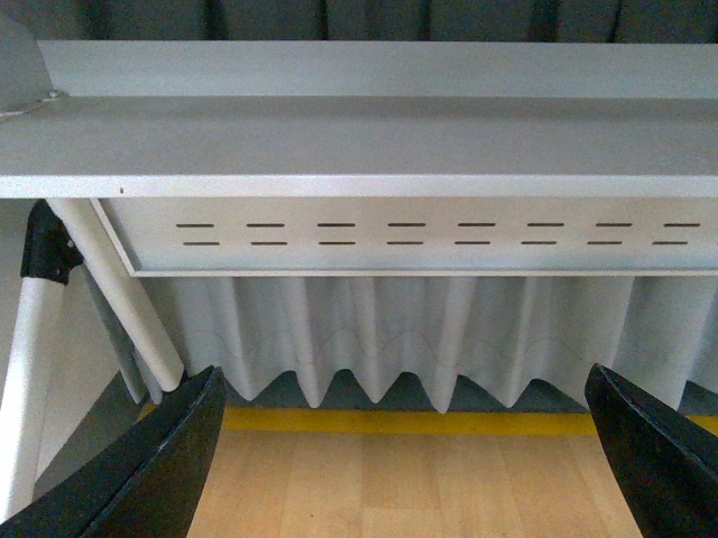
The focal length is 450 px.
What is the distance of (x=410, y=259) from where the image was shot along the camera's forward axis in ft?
1.995

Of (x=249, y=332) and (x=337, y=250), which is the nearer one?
(x=337, y=250)

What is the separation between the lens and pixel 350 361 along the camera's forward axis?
0.747 m

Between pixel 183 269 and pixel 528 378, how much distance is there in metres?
0.580

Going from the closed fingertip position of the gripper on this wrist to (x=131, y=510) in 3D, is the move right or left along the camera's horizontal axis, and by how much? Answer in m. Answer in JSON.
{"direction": "left", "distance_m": 0.043}

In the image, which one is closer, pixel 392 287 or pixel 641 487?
pixel 641 487

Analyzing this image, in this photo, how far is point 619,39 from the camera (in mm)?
547

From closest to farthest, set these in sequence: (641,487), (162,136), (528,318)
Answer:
(641,487) → (162,136) → (528,318)

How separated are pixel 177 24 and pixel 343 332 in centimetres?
48.1

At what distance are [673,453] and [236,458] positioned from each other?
0.797 meters

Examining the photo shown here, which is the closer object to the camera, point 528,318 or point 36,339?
point 36,339

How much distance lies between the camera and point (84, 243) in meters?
0.517

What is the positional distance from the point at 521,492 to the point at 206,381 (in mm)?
746

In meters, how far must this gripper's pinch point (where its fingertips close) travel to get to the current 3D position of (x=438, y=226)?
0.485

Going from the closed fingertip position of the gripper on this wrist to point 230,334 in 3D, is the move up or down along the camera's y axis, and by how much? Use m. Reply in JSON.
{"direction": "down", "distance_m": 0.073}

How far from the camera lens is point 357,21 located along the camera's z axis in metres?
0.532

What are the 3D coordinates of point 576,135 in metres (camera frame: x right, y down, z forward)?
(0.221, -0.143, 0.452)

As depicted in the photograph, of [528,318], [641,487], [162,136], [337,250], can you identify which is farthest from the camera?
[528,318]

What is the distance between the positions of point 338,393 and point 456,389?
21.7 cm

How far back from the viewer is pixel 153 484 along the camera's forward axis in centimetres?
7.1

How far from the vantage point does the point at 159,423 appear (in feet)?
0.259

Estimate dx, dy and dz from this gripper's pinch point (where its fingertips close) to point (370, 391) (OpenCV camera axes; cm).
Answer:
(1.1, 17.2, 64.5)

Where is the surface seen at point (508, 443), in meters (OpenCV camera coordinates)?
(0.266, 0.297, 0.789)

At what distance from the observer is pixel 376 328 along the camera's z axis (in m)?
0.694

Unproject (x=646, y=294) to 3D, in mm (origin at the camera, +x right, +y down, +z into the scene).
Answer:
(444, 29, 684)

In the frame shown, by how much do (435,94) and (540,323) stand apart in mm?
421

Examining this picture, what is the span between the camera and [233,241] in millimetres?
572
